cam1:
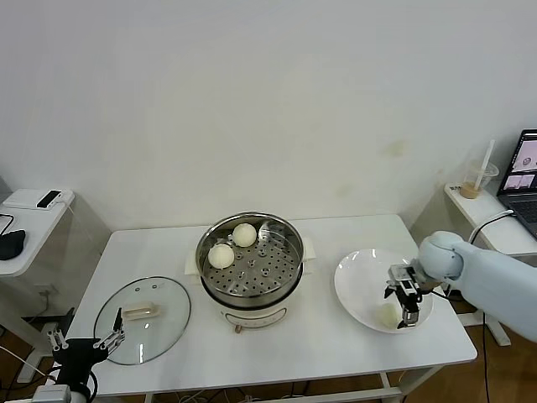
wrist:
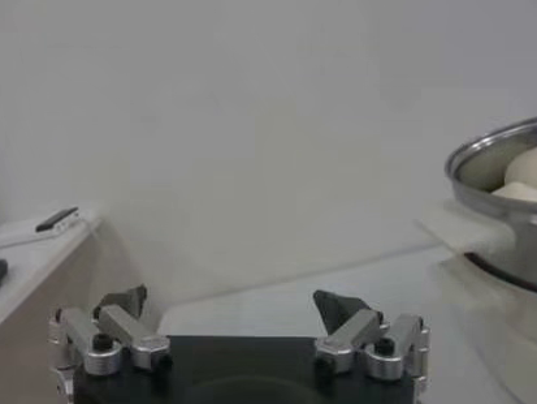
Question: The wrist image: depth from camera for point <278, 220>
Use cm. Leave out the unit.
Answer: 73.7

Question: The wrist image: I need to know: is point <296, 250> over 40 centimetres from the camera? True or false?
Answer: true

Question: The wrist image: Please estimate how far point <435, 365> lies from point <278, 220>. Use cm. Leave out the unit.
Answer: 32.2

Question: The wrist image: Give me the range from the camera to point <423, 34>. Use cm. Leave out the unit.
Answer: 66.3

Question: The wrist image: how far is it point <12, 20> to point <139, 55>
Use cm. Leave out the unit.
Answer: 22.3

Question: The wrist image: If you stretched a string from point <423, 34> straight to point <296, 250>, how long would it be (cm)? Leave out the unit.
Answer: 39.1

